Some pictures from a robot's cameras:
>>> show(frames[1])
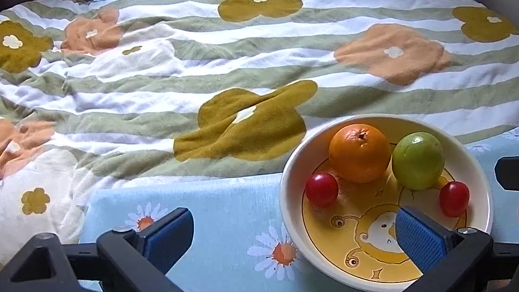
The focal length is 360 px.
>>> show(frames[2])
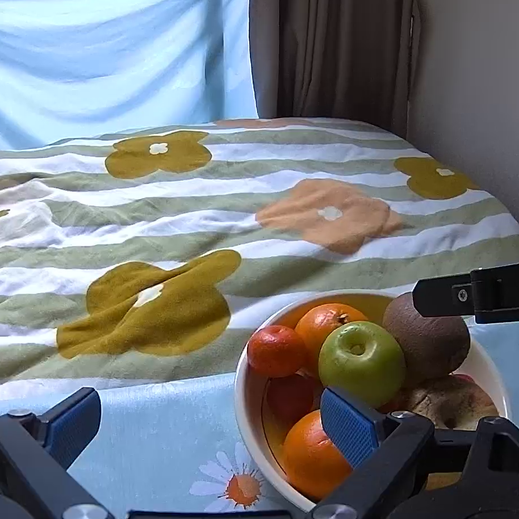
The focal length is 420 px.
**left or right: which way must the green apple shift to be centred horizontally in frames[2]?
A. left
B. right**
A

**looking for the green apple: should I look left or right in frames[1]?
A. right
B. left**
A

